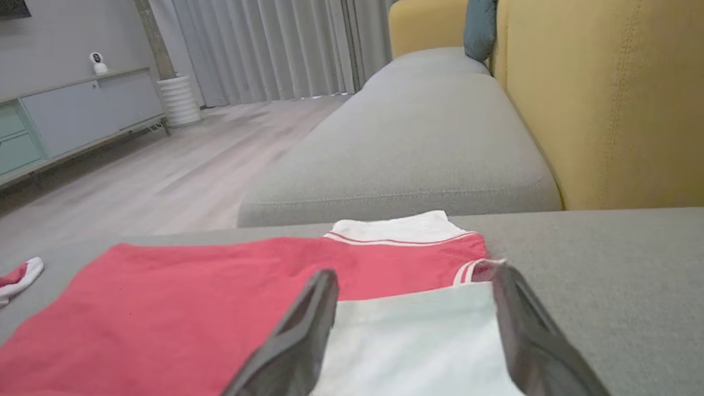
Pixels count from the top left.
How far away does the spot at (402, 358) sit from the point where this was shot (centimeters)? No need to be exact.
21 cm
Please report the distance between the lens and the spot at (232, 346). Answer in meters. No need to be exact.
0.28 m
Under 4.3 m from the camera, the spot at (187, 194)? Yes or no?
Yes
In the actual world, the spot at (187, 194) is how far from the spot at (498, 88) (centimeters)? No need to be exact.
142 cm
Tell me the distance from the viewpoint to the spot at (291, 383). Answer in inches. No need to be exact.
3 in
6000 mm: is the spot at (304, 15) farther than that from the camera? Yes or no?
No
